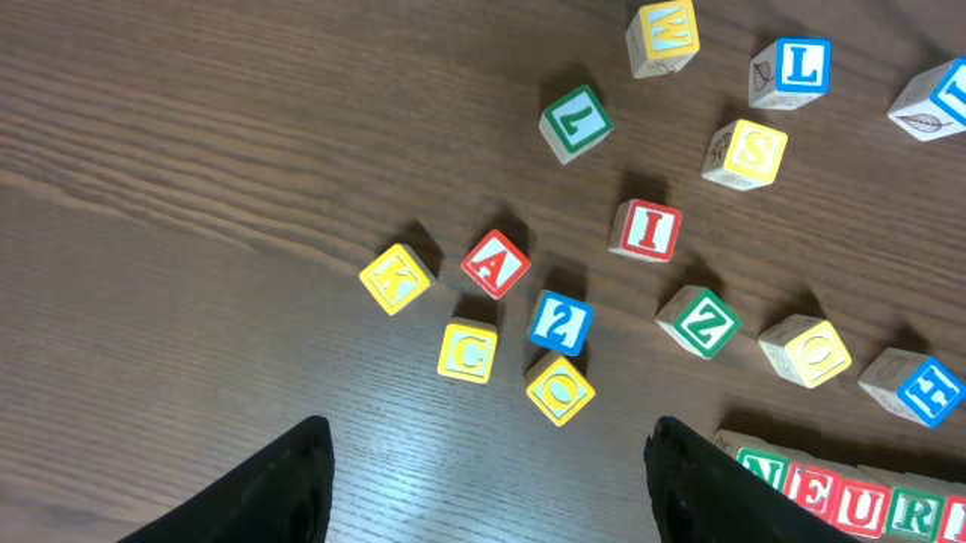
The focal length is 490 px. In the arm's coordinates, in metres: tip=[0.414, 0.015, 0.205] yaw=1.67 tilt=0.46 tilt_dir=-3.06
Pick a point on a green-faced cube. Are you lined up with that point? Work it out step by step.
Green-faced cube: at (575, 119)
Where the gripper would land: (480, 334)
Error right in the image ≈ 0.051 m
Error up in the image ≈ 0.121 m
Image right, in the arm's axes = (cos(yaw), sin(yaw)) = (cos(1.67), sin(1.67)) = (-0.099, 0.995)
Image up, in the arm's axes = (-sin(yaw), cos(yaw)) = (-0.995, -0.099)
Move = error right * image right + error up * image up = 0.051 * (-0.099, 0.995) + 0.121 * (-0.995, -0.099) = (-0.125, 0.039) m
Goal = tip + move = (0.414, 0.015) + (-0.125, 0.039) = (0.289, 0.054) m
Distance to move = sqrt((-0.125)^2 + 0.039^2) = 0.131 m
Lined up (within 0.02 m)? 0.131 >= 0.02, so no
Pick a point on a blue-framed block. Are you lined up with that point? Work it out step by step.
Blue-framed block: at (565, 341)
Where the gripper would land: (480, 334)
Error right in the image ≈ 0.048 m
Error up in the image ≈ -0.004 m
Image right, in the arm's axes = (cos(yaw), sin(yaw)) = (cos(1.67), sin(1.67)) = (-0.099, 0.995)
Image up, in the arm's axes = (-sin(yaw), cos(yaw)) = (-0.995, -0.099)
Move = error right * image right + error up * image up = 0.048 * (-0.099, 0.995) + (-0.004) * (-0.995, -0.099) = (-0.001, 0.048) m
Goal = tip + move = (0.414, 0.015) + (-0.001, 0.048) = (0.413, 0.063) m
Distance to move = sqrt((-0.001)^2 + 0.048^2) = 0.048 m
Lined up (within 0.02 m)? 0.048 >= 0.02, so no
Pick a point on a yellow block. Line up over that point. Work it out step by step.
Yellow block: at (397, 279)
Where the gripper would land: (480, 334)
Error right in the image ≈ -0.047 m
Error up in the image ≈ 0.030 m
Image right, in the arm's axes = (cos(yaw), sin(yaw)) = (cos(1.67), sin(1.67)) = (-0.099, 0.995)
Image up, in the arm's axes = (-sin(yaw), cos(yaw)) = (-0.995, -0.099)
Move = error right * image right + error up * image up = -0.047 * (-0.099, 0.995) + 0.030 * (-0.995, -0.099) = (-0.025, -0.050) m
Goal = tip + move = (0.414, 0.015) + (-0.025, -0.050) = (0.389, -0.035) m
Distance to move = sqrt((-0.025)^2 + (-0.050)^2) = 0.056 m
Lined up before moving (within 0.02 m)? 0.056 >= 0.02, so no
